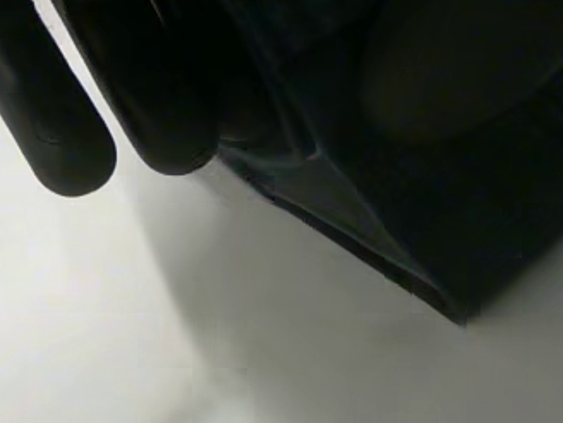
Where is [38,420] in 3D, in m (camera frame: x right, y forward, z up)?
(-0.068, 0.188, -0.058)

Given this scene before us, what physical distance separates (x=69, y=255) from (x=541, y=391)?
0.540 feet

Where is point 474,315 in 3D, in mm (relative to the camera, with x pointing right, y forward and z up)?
(38, 138, -21)

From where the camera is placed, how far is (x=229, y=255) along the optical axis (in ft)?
0.61

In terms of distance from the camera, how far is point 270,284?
17.1 cm

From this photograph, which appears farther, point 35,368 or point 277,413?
point 35,368

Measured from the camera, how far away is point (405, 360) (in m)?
0.14

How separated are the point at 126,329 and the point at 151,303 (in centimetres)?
1.0

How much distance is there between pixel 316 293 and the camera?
16.1cm

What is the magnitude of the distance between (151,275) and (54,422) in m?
0.05

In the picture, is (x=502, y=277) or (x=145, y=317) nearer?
(x=502, y=277)

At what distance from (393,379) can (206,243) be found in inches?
2.96

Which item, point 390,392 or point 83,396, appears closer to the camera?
point 390,392

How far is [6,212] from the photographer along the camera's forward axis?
0.29m

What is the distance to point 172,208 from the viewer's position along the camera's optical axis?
21.4 centimetres

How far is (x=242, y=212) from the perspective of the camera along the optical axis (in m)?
0.19

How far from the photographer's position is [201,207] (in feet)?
0.67

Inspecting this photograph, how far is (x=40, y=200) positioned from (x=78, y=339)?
94mm

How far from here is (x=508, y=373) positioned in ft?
0.42

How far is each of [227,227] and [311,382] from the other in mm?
60

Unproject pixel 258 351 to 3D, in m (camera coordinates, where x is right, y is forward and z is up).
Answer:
(-0.006, 0.160, -0.033)
